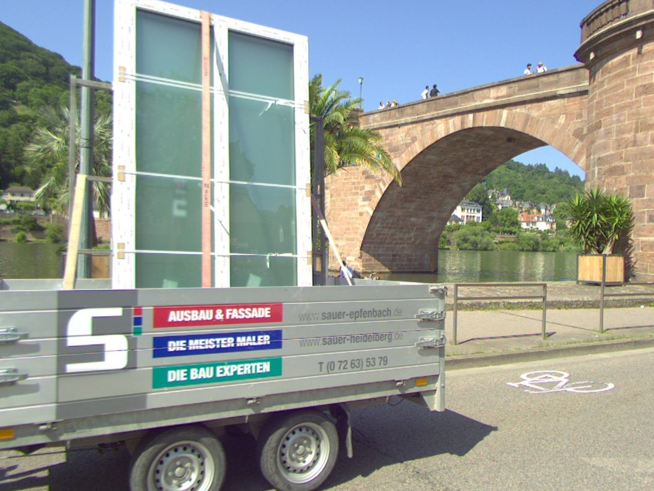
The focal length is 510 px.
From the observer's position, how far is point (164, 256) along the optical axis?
3.55m

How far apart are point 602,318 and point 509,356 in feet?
14.0

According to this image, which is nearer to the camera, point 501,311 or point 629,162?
point 501,311

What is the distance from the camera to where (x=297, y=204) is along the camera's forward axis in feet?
14.0

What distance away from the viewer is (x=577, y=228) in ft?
54.9

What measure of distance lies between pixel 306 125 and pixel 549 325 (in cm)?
694

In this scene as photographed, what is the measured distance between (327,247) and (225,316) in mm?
1515

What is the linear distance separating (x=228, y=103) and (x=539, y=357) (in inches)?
222

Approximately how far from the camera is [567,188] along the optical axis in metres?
16.6

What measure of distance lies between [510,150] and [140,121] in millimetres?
37153

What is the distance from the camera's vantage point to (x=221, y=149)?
12.9ft

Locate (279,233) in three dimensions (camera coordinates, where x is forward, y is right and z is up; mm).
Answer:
(4035, -377, 87)

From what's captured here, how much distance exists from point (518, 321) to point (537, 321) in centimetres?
101

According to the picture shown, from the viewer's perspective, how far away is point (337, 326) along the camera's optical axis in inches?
126

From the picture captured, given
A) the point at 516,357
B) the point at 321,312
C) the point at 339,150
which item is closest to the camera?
the point at 321,312

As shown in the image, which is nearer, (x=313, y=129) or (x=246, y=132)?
(x=246, y=132)

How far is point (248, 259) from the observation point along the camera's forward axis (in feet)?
12.6

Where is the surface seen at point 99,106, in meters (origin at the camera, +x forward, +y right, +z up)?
(3.65, -1.61, 0.95)

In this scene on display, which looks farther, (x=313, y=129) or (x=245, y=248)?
(x=313, y=129)

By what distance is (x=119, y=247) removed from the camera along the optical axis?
11.9 ft

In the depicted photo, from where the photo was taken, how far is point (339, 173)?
459 centimetres

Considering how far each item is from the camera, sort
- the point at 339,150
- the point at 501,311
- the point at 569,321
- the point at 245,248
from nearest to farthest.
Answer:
the point at 245,248
the point at 339,150
the point at 569,321
the point at 501,311

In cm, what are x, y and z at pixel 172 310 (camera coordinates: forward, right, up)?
(271, -82, -33)
